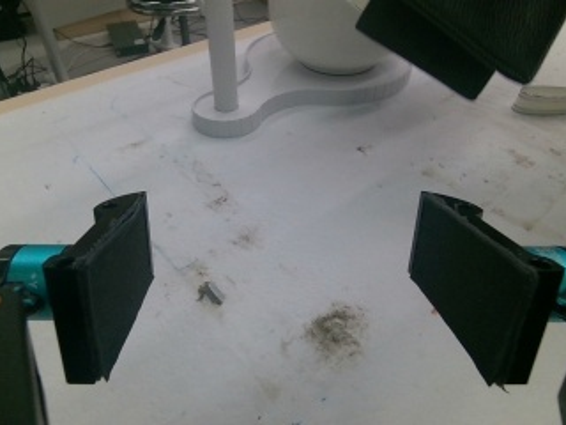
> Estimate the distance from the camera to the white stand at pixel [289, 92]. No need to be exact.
Roughly 34 centimeters
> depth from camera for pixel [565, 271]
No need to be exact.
Roughly 7 centimeters
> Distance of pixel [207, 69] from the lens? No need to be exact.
Roughly 41 centimeters
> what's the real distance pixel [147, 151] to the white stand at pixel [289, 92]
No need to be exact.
Roughly 14 centimeters
